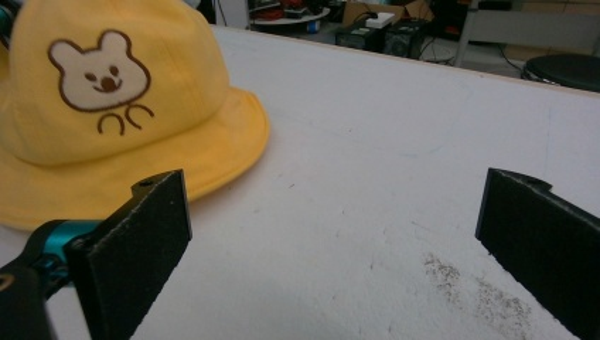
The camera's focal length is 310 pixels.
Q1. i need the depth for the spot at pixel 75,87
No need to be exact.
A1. 18 cm, roughly.

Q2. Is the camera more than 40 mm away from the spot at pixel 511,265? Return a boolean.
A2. True

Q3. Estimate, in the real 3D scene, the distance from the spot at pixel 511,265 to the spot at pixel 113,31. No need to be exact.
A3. Somewhere around 22 cm.

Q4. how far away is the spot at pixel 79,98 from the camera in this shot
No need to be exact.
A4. Roughly 18 cm from the viewpoint.

